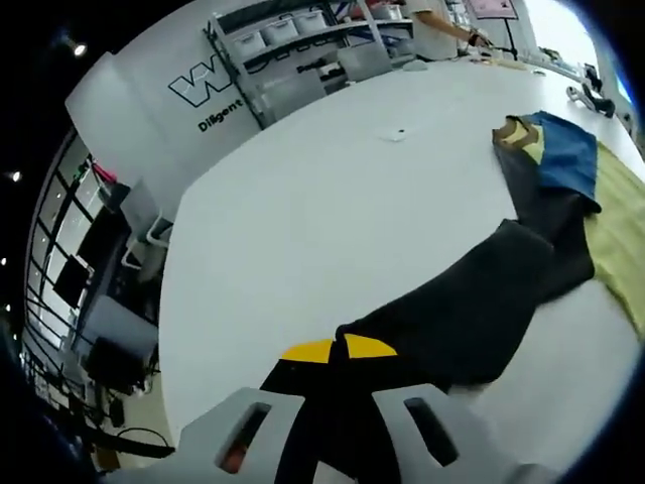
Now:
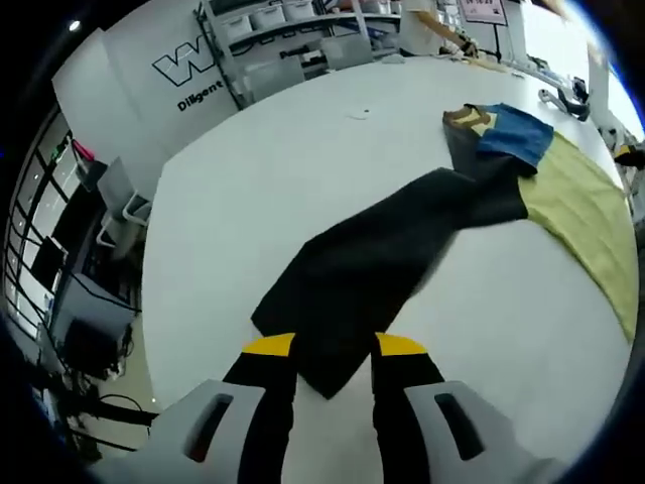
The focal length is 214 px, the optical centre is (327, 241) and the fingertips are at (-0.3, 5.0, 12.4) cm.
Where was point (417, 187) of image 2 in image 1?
[490, 255]
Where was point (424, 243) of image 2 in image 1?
[505, 333]
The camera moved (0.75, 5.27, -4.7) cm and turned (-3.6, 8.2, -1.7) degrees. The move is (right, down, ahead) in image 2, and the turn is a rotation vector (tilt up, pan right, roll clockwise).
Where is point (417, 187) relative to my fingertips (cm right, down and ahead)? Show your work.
Match in image 1: (490, 255)
Lens distortion: too large to triangulate
Estimated depth ≈ 17.7 cm
Right of the camera ≈ 8.1 cm
Down from the camera ≈ -4.9 cm
Offset = (right, down, depth) − fingertips = (8.1, -4.9, 17.7) − (-0.3, 5.0, 12.4) = (8.4, -9.9, 5.3) cm
Between the fingers? no
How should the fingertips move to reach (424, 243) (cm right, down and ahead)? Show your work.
Match in image 1: (505, 333)
Lens distortion: too large to triangulate
Estimated depth ≈ 14.6 cm
Right of the camera ≈ 7.1 cm
Down from the camera ≈ 0.1 cm
Offset = (right, down, depth) − fingertips = (7.1, 0.1, 14.6) − (-0.3, 5.0, 12.4) = (7.4, -4.9, 2.2) cm
Between the fingers? no
